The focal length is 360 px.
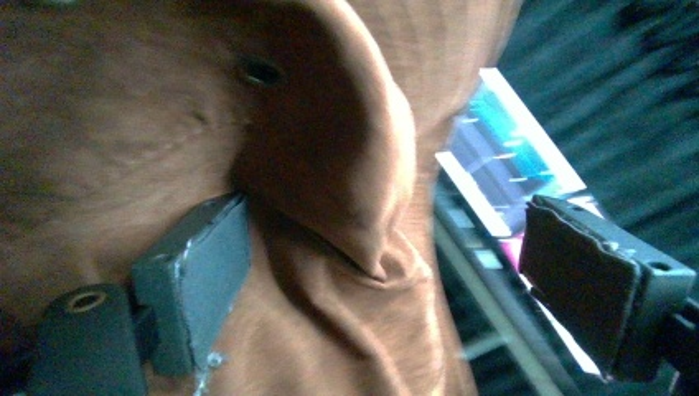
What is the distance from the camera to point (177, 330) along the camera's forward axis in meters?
0.07

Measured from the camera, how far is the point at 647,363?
0.07 metres

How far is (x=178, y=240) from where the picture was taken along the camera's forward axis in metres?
0.07

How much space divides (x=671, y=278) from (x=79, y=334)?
0.321 feet

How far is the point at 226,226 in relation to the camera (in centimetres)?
8.2

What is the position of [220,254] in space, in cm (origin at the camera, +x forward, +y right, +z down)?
(8.0, -2.9, 1.3)

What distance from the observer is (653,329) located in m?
0.07

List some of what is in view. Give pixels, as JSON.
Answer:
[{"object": "crown", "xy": [347, 180]}]

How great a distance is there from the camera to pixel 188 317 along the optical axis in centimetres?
6.7

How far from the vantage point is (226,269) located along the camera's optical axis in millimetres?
83

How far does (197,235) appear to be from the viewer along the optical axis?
0.07m

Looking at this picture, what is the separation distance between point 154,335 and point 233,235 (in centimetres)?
2.7

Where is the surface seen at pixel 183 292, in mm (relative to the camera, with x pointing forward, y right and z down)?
(65, -30, 17)
